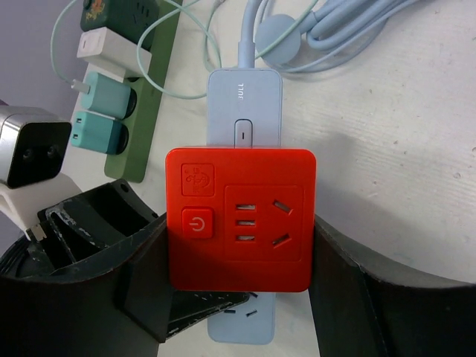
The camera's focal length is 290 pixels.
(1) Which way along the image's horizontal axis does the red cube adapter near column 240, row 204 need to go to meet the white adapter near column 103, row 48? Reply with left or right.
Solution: left
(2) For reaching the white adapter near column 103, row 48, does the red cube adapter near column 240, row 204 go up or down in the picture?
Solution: up
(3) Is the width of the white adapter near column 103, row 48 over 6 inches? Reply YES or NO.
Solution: NO.
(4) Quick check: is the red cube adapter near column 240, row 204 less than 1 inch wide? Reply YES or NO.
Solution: NO.
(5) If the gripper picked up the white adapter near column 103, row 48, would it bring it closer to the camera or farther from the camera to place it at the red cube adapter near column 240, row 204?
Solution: closer
